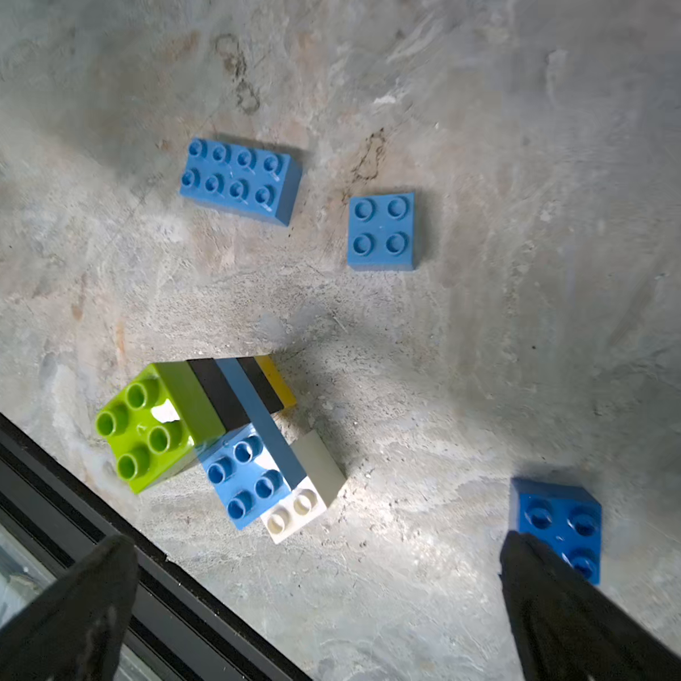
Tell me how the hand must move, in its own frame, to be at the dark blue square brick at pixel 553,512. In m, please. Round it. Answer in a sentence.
In the end effector's own frame, reaching the dark blue square brick at pixel 553,512 takes a move of 0.10 metres right, 0.05 metres down and 0.05 metres forward.

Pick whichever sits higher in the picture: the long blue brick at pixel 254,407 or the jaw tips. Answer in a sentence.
The long blue brick at pixel 254,407 is higher in the picture.

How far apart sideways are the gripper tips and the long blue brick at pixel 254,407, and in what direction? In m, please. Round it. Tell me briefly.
Estimate: 0.03 metres left.

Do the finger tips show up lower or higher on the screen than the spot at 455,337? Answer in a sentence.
In the 2D image, the finger tips appear lower than the spot at 455,337.

